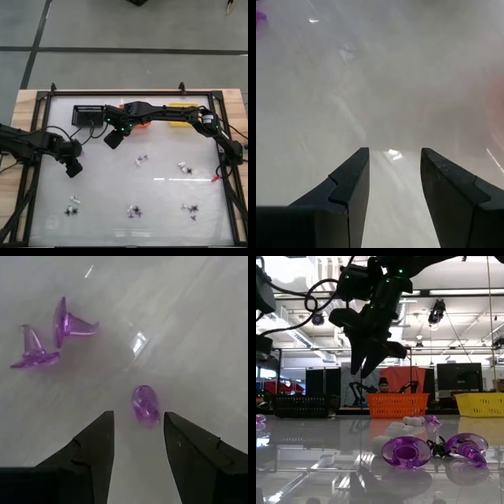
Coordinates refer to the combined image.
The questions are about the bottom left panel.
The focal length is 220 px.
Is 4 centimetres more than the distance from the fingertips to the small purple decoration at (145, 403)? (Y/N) Y
